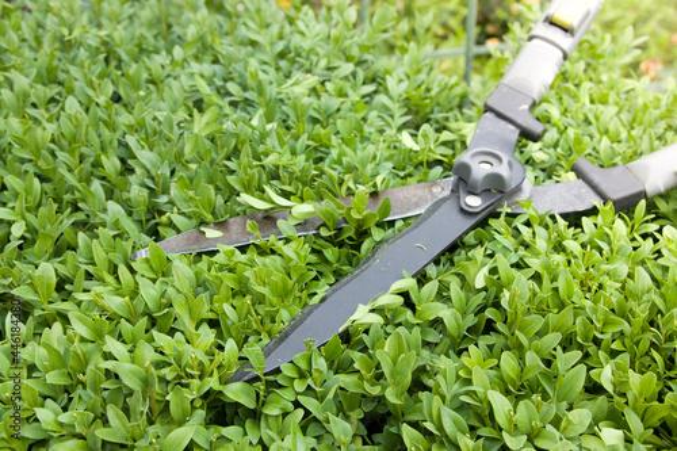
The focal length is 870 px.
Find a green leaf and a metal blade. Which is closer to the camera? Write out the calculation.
Green leaf: at (127, 374), depth ≈ 47.7 cm
Metal blade: at (270, 220), depth ≈ 57.5 cm
Compare the depths: 47.7 < 57.5
Closer: green leaf
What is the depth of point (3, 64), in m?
0.702
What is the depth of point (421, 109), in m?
0.683
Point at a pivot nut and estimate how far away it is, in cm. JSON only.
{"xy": [485, 169], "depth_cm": 57.3}
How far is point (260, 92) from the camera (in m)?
0.657
